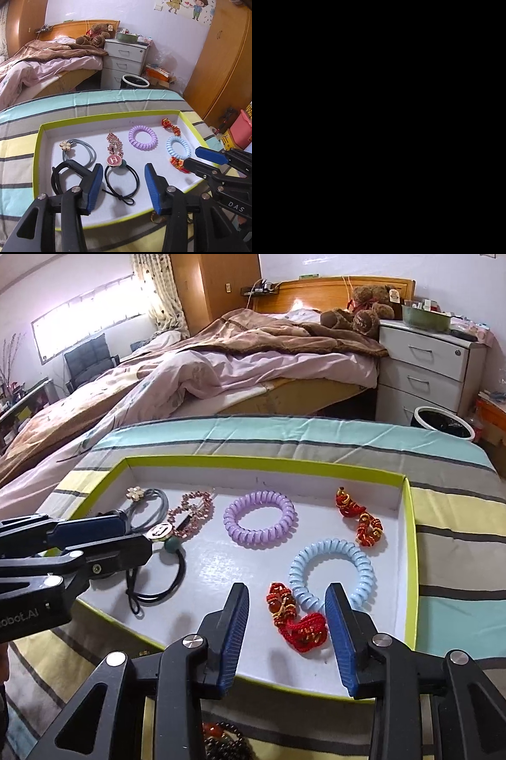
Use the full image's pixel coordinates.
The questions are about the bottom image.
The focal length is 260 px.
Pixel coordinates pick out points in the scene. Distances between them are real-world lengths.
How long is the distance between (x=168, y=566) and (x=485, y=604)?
22.9 cm

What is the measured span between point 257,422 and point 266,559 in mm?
197

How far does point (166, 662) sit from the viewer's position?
66 millimetres

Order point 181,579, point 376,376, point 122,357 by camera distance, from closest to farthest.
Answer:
point 181,579
point 376,376
point 122,357

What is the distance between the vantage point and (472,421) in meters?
0.79

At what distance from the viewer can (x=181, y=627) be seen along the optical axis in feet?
0.50

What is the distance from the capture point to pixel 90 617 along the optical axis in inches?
6.54

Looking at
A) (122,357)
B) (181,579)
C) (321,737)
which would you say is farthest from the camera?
(122,357)

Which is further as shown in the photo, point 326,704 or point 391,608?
point 391,608

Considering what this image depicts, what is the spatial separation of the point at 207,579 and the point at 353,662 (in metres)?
0.12

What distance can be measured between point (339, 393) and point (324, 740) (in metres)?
1.07

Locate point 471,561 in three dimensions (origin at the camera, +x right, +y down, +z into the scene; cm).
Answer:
(15.5, 3.7, 13.7)

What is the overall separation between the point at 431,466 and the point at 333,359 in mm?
792

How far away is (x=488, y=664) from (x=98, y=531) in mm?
270

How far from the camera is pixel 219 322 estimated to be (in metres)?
1.71

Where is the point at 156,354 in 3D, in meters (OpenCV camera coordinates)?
(-0.710, -1.078, 1.548)

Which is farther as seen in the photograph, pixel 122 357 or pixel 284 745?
pixel 122 357

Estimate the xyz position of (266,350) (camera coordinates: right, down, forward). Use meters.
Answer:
(0.032, -0.570, 0.836)

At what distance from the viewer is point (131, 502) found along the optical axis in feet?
0.84

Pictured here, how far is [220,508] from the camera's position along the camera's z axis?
22.0cm

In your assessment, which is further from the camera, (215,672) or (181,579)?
(181,579)

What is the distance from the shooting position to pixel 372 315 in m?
0.79

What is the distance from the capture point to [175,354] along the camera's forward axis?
66.4 centimetres
